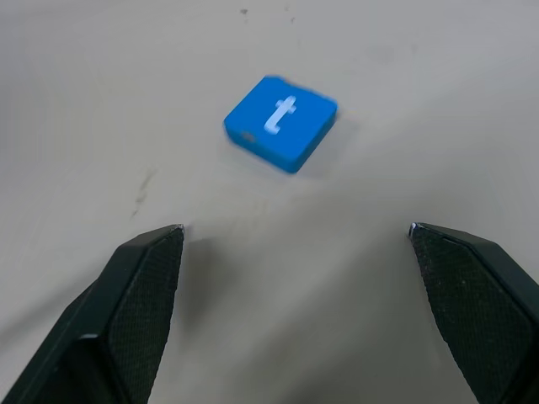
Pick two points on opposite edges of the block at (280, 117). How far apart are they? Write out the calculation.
Physical size ≈ 3.0 cm
Endpoints: (259, 157), (298, 86)
Size in the image = √((298 − 259)² + (157 − 86)²) = 81 px
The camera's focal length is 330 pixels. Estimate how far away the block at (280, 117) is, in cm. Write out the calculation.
Depth = focal length × physical size ÷ size in the image = 330 × 3.0 ÷ 81 = 12.2 cm
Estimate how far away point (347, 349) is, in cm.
8.9
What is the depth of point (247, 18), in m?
0.158
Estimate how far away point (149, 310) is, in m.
0.072
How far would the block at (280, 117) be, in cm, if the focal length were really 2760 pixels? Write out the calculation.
Depth = focal length × physical size ÷ size in the image = 2760 × 3.0 ÷ 81 = 102.2 cm
